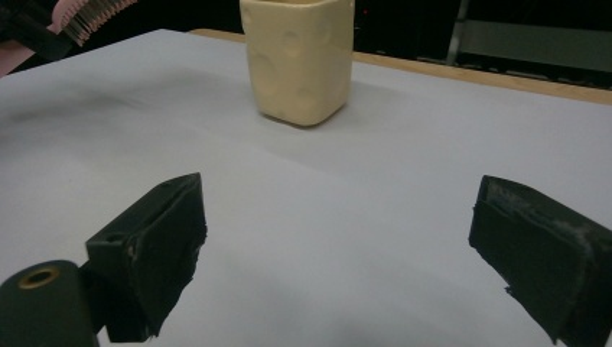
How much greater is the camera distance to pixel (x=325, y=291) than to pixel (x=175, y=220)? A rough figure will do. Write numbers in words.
four inches
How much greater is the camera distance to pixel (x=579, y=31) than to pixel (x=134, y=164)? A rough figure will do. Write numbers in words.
thirty-nine inches
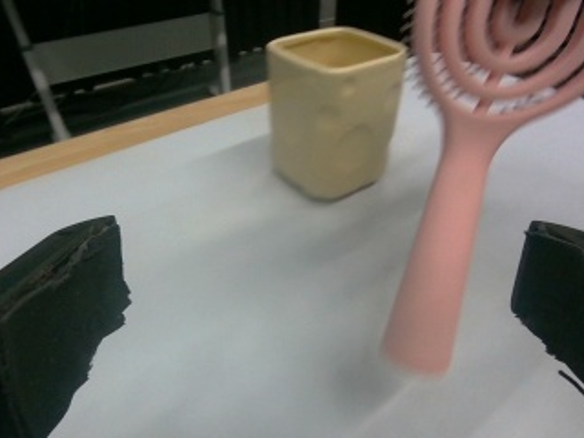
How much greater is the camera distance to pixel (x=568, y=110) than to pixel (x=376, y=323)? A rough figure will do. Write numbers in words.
nine inches
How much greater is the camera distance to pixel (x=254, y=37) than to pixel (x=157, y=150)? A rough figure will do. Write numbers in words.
sixty-eight inches
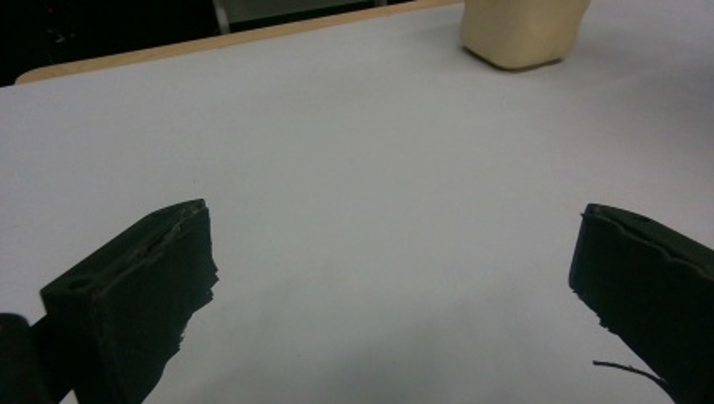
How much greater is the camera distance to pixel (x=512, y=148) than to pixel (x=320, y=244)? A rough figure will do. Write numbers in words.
two inches
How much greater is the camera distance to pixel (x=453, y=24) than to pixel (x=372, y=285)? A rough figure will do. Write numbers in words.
ten inches
